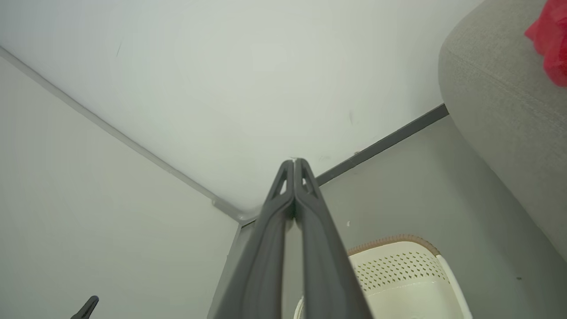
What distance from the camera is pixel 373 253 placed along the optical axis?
1.384 feet

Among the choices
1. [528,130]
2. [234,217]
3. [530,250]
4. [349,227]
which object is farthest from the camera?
[234,217]

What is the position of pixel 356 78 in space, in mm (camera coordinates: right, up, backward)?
(199, 221, -603)

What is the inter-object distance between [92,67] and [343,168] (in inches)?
34.82

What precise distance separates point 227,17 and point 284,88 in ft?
0.751

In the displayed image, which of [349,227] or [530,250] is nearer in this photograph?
[530,250]

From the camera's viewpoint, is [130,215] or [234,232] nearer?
[130,215]

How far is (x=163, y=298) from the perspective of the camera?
680mm

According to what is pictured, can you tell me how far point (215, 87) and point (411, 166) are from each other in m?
0.620

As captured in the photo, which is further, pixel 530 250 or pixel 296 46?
pixel 296 46

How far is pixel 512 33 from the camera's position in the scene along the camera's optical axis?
231 millimetres

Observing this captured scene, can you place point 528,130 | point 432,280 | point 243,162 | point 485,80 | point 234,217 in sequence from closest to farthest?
1. point 528,130
2. point 485,80
3. point 432,280
4. point 243,162
5. point 234,217

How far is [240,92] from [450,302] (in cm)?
69.5

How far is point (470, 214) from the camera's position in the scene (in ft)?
1.477

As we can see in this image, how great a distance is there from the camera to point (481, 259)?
0.394 meters

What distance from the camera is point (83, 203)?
64.0 centimetres

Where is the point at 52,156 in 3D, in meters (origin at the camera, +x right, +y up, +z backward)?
(-0.691, 0.009, -0.630)

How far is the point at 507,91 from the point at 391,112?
436mm

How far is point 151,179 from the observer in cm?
83.1

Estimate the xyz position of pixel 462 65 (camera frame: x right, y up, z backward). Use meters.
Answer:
(0.257, 0.135, -0.311)

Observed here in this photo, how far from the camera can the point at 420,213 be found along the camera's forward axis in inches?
20.94

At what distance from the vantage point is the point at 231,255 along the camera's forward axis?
911mm

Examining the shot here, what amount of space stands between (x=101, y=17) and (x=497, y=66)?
84.3cm
